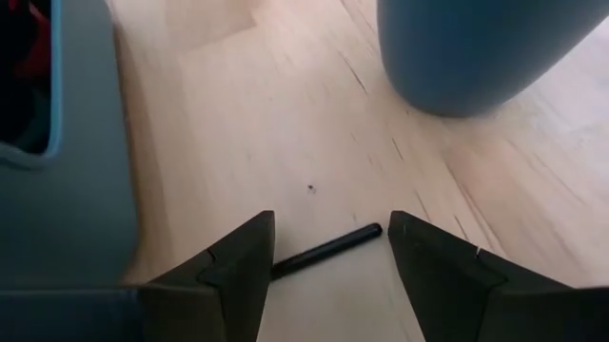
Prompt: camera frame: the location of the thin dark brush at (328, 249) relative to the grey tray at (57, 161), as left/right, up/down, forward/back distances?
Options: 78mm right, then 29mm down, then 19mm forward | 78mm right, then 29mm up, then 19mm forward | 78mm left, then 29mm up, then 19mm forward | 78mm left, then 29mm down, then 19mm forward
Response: 78mm right, then 29mm down, then 19mm forward

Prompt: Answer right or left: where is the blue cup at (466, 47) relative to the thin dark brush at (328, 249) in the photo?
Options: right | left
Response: right

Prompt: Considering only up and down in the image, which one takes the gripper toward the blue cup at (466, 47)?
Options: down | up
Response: up

